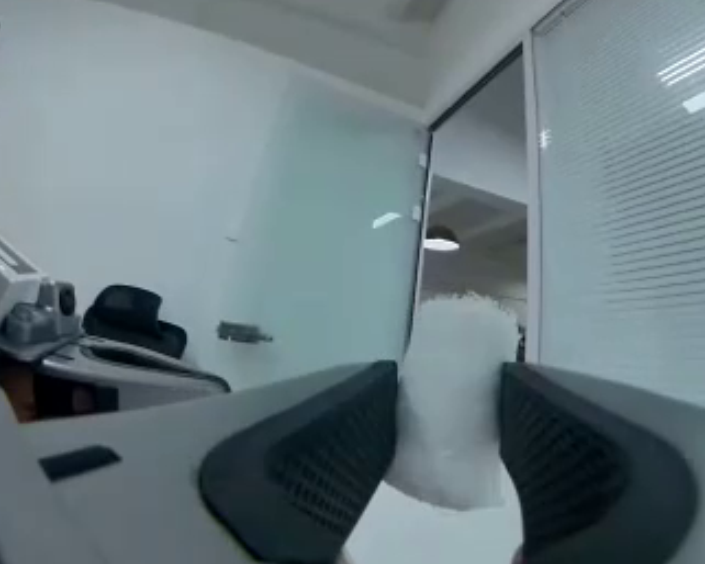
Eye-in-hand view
What distance separates the point at column 269, row 297 from the camera?
A: 9.4 ft B: 30.1 ft C: 16.8 ft D: 5.3 ft
=> D
So how far away from us is the point at column 407, row 332 in this picture?
A: 4.0 ft B: 1.9 ft C: 5.9 ft D: 2.8 ft
=> C
depth from camera for the point at column 605, row 207
A: 9.4 ft B: 19.3 ft C: 4.6 ft D: 2.2 ft
=> D
depth check: the point at column 354, row 240 beyond the point at column 594, row 165?
A: No B: Yes
=> B
